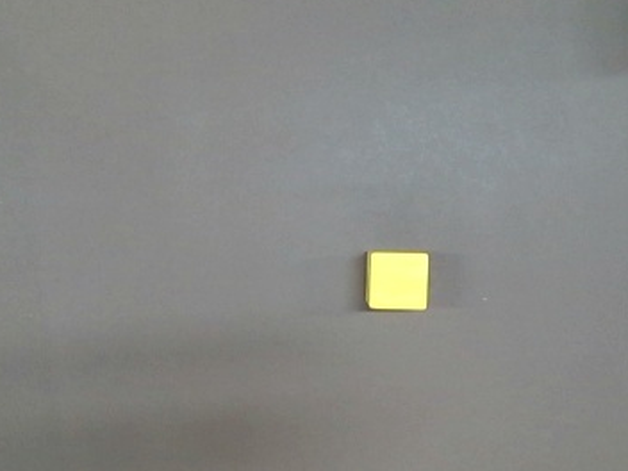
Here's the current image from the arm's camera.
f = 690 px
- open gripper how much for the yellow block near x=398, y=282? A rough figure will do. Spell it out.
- Six centimetres
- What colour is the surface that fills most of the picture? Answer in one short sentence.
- The surface is grey.
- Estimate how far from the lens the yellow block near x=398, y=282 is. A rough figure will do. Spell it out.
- Sixty-two centimetres
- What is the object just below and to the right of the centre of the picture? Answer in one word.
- Block
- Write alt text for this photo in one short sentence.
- A small square block sits alone on a plain, flat surface.
